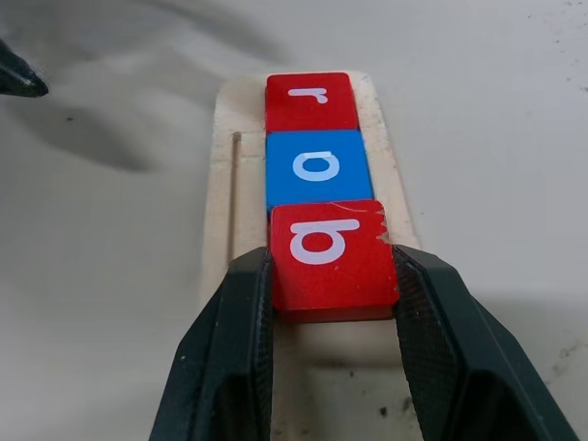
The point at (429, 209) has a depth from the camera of 120 millimeters.
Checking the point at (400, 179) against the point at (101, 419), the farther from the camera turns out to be the point at (400, 179).
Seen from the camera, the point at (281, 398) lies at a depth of 87 millimeters.
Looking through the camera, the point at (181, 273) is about 111 millimeters away.
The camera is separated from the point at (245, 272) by 80 millimeters.
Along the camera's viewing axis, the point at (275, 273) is 92 millimeters out.
